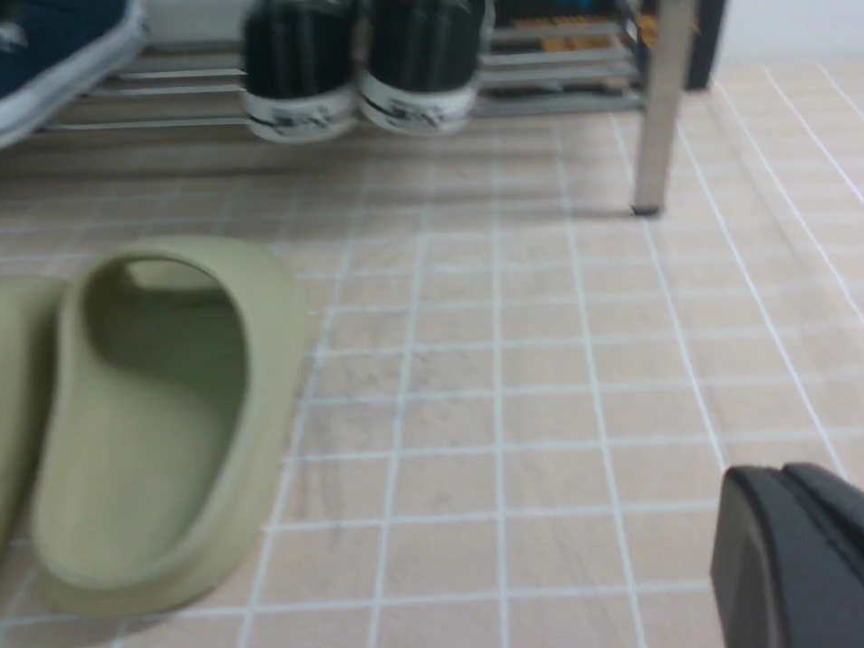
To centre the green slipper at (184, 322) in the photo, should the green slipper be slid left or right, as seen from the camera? Right
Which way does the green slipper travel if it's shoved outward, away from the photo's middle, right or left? Left
